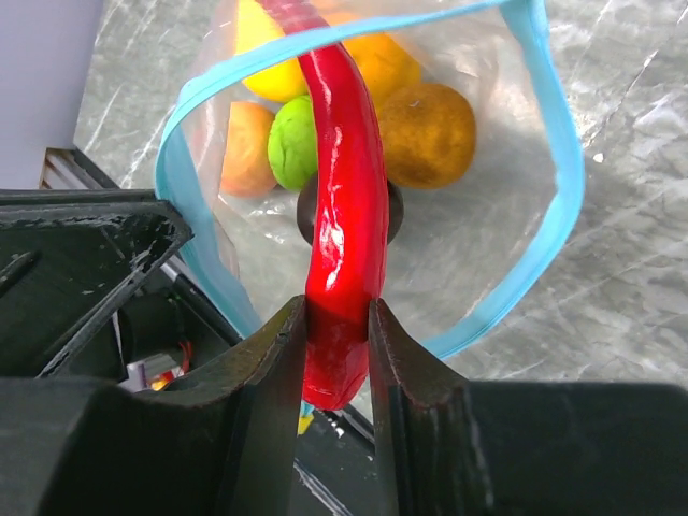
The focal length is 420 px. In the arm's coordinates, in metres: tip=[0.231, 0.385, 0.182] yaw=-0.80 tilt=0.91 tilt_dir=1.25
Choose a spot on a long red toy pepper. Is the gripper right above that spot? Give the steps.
Long red toy pepper: pixel (352, 215)
Where the gripper would land: (337, 308)
Offset right in the picture ~ 0.013 m
Offset up in the picture ~ 0.032 m
Picture right, in the arm's axes = (cos(yaw), sin(yaw)) = (cos(-0.80), sin(-0.80)) = (0.697, -0.717)
Picture up, in the arm's axes = (-sin(yaw), cos(yaw)) = (0.717, 0.697)
Move = offset right * picture right + offset up * picture up = 0.013 * (0.697, -0.717) + 0.032 * (0.717, 0.697) = (0.032, 0.013) m
Target = tip + move = (0.231, 0.385) + (0.032, 0.013) = (0.263, 0.398) m
Length of the move = sqrt(0.032**2 + 0.013**2) = 0.035 m
Lined up (within 0.02 m)? 0.035 >= 0.02, so no
